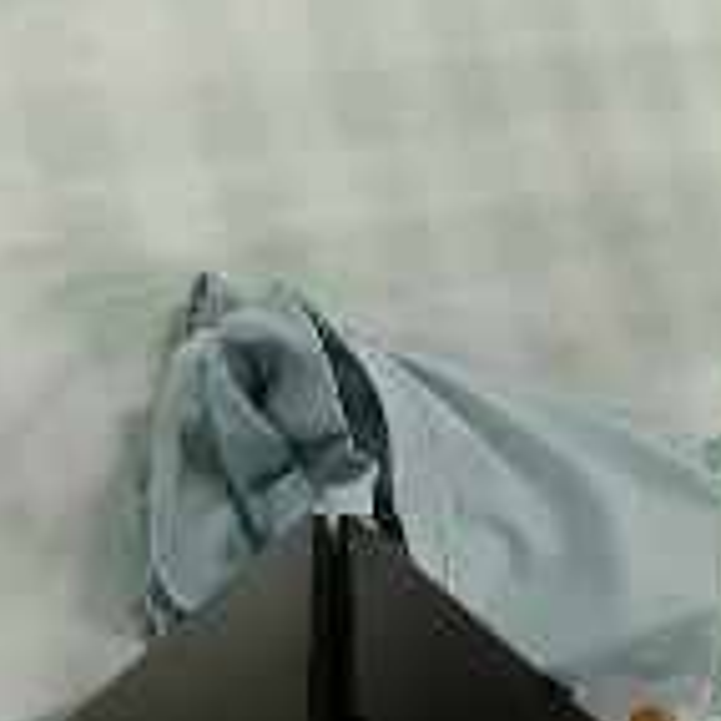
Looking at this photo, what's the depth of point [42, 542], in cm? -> about 44.9 cm
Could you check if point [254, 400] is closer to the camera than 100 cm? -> yes
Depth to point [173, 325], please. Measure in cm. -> about 50.1 cm
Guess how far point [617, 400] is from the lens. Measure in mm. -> about 643 mm
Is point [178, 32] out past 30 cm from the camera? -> yes
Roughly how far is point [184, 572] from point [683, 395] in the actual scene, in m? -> about 0.323 m
